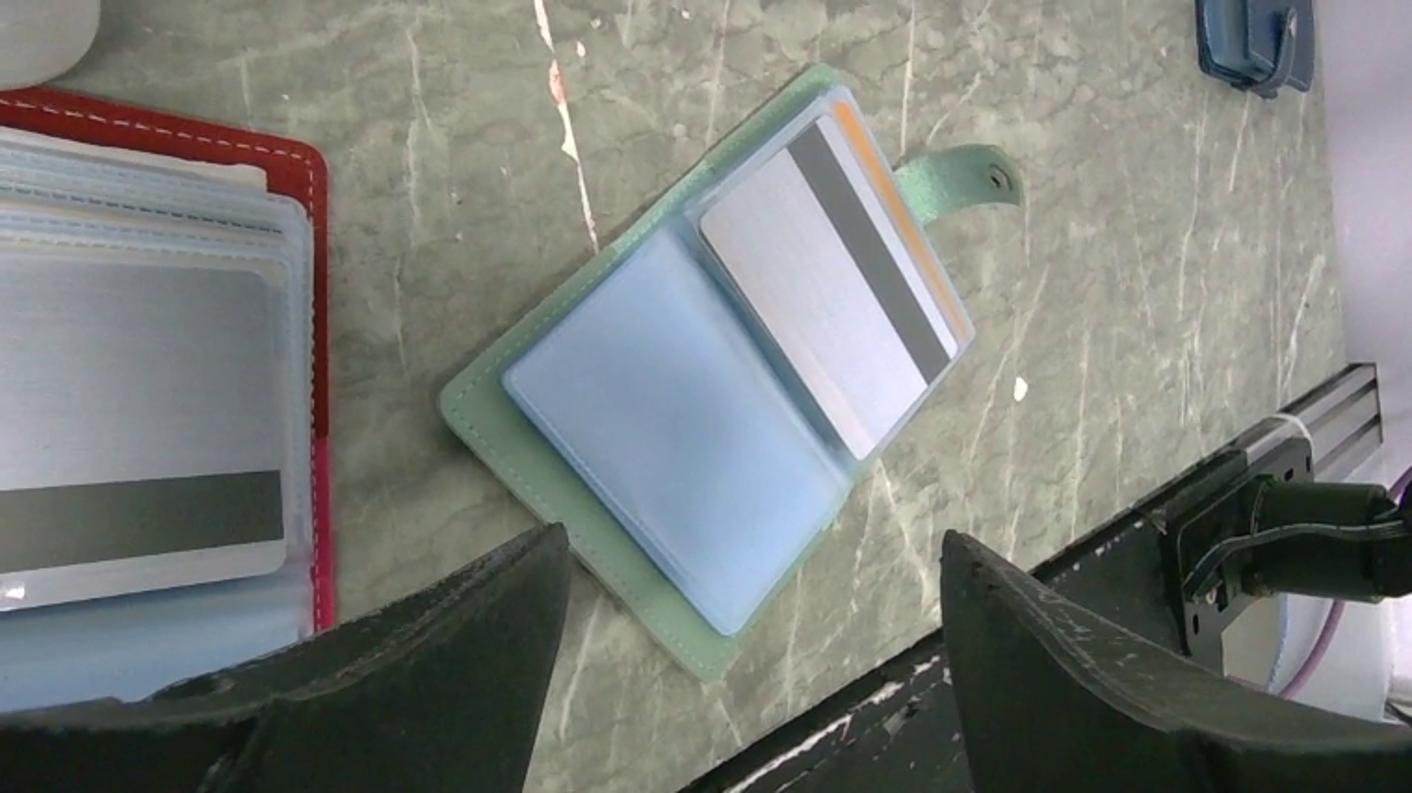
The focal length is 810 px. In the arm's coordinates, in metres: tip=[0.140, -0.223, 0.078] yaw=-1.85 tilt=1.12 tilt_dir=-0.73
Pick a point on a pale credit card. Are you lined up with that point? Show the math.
Pale credit card: at (812, 236)
Spot straight below the gripper: (593, 531)
Gap right in the image ≈ 0.057 m
Gap up in the image ≈ 0.081 m
Image right, in the arm's axes = (cos(yaw), sin(yaw)) = (cos(-1.85), sin(-1.85)) = (-0.276, -0.961)
Image up, in the arm's axes = (-sin(yaw), cos(yaw)) = (0.961, -0.276)
Move = gap right × image right + gap up × image up = 0.057 × (-0.276, -0.961) + 0.081 × (0.961, -0.276) = (0.062, -0.077) m
Target = tip + move = (0.140, -0.223) + (0.062, -0.077) = (0.202, -0.300) m
Distance to move = √(0.062² + (-0.077)²) = 0.099 m
Lined up (within 0.02 m)? 0.099 ≥ 0.02, so no
